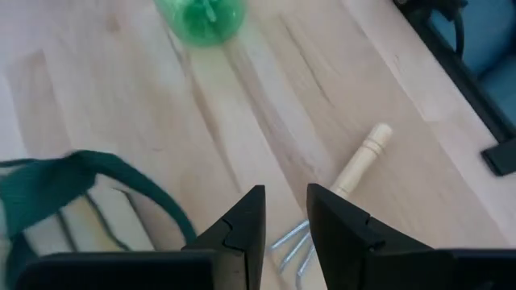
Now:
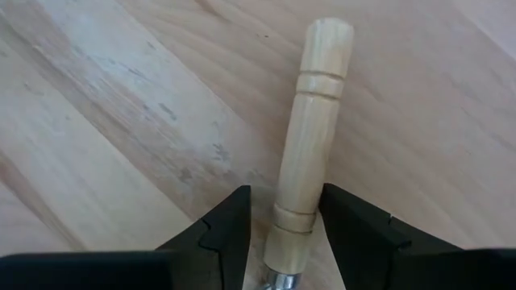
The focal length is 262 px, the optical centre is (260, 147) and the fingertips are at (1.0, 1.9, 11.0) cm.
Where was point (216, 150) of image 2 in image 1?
[308, 153]
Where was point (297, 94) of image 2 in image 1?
[361, 146]
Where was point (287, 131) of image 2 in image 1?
[350, 160]
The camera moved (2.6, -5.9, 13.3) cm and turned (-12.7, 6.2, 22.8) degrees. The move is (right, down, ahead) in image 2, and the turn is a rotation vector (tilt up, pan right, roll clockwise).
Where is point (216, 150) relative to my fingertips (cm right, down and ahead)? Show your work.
Match in image 1: (308, 153)
Lens distortion: small
With the camera's turn undone = (308, 153) rotated by (12.7, -6.2, -22.8) degrees = (268, 82)
Parallax in y = 82 - 150 = -68 px
Pixels from centre = 82 - 147 = -65 px
Depth = (focal length * move down - pixels from centre * move ahead) / parallax = (262 * (-5.9) - (-65) * 13.3) / (-68) = (-1545.8 - (-864.5)) / (-68) = -681.3 / (-68) = 10.0 cm
Right of the camera = (x - centre x) * depth / focal length = (216 - 260) * 10.0 / 262 = -1.7 cm
Down from the camera = (y - centre y) * depth / focal length = (150 - 147) * 10.0 / 262 = 0.1 cm
From the fingertips = (right, down, depth) - fingertips = (-1.7, 0.1, 10.0) - (1.0, 1.9, 11.0) = (-2.7, -1.8, -1.0) cm
If I closed now, would that point be between the fingertips? no
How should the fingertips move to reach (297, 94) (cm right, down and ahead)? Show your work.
Match in image 1: (361, 146)
Lens distortion: small
With the camera's turn undone = (361, 146) rotated by (12.7, -6.2, -22.8) degrees = (314, 55)
Parallax in y = 55 - 94 = -39 px
Pixels from centre = 55 - 147 = -92 px
Depth = (focal length * move down - pixels from centre * move ahead) / parallax = (262 * (-5.9) - (-92) * 13.3) / (-39) = (-1545.8 - (-1223.6)) / (-39) = -322.2 / (-39) = 8.3 cm
Right of the camera = (x - centre x) * depth / focal length = (297 - 260) * 8.3 / 262 = 1.2 cm
Down from the camera = (y - centre y) * depth / focal length = (94 - 147) * 8.3 / 262 = -1.7 cm
From the fingertips = (right, down, depth) - fingertips = (1.2, -1.7, 8.3) - (1.0, 1.9, 11.0) = (0.2, -3.6, -2.7) cm
If I closed now, would that point be between the fingertips? no
